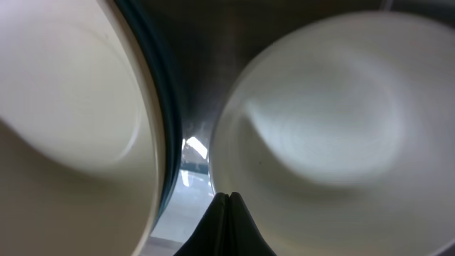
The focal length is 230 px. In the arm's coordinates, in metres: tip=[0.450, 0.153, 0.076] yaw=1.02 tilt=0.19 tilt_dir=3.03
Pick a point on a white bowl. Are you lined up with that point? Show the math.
White bowl: at (332, 148)
Going straight down, the gripper lands at: (233, 152)
Offset right in the picture ~ 0.067 m
Offset up in the picture ~ 0.005 m
Picture right, in the arm's axes = (cos(yaw), sin(yaw)) = (cos(1.02), sin(1.02)) = (0.523, 0.852)
Picture up, in the arm's axes = (-sin(yaw), cos(yaw)) = (-0.852, 0.523)
Move = offset right * picture right + offset up * picture up = 0.067 * (0.523, 0.852) + 0.005 * (-0.852, 0.523) = (0.031, 0.060) m
New position = tip + move = (0.450, 0.153) + (0.031, 0.060) = (0.481, 0.213) m
Length of the move = sqrt(0.031**2 + 0.060**2) = 0.068 m
Lined up (within 0.02 m)? 0.068 >= 0.02, so no
